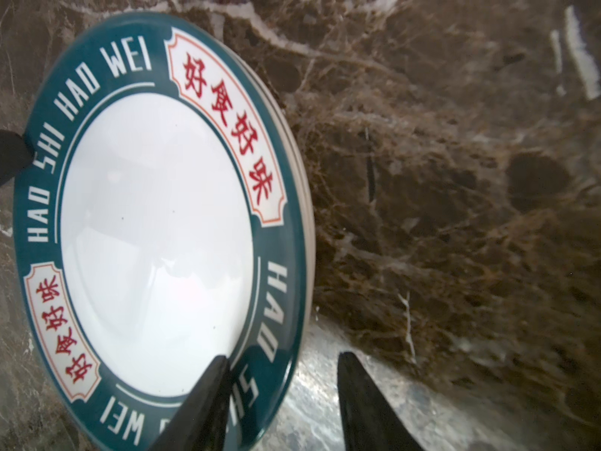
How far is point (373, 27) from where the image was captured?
9.7cm

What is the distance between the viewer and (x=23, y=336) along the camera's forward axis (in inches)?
8.46

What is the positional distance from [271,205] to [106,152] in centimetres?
9.9

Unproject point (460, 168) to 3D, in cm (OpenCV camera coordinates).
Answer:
(5.5, -1.9, 9.1)

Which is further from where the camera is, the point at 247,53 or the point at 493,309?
the point at 247,53

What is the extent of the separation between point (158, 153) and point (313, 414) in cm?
12.9

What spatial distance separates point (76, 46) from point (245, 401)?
15.6cm

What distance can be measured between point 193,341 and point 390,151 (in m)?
0.108

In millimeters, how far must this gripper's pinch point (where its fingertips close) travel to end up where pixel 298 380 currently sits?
29

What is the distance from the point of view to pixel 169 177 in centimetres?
10.5

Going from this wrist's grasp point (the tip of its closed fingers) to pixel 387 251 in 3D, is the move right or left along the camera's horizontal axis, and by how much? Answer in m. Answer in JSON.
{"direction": "right", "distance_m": 0.040}

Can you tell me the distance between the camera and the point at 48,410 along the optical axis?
206 millimetres

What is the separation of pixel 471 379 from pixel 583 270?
0.156 ft

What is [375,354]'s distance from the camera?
104 millimetres

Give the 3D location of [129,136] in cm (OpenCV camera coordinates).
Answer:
(-7.9, -3.8, 11.2)

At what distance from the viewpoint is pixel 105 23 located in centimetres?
9.9

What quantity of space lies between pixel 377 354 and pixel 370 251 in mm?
39

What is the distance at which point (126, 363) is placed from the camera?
0.402 ft

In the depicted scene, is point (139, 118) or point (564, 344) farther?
point (139, 118)

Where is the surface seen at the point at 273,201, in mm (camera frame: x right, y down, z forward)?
(-8, -7, 77)

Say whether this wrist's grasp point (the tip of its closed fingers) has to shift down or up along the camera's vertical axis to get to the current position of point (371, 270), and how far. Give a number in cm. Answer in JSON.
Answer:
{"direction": "up", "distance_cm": 3.3}

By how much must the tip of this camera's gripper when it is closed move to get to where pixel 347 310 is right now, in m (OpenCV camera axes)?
(0.026, -0.017, 0.013)

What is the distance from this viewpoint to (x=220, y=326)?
9.9 cm

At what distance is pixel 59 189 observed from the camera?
0.133m

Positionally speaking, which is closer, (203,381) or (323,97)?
(203,381)
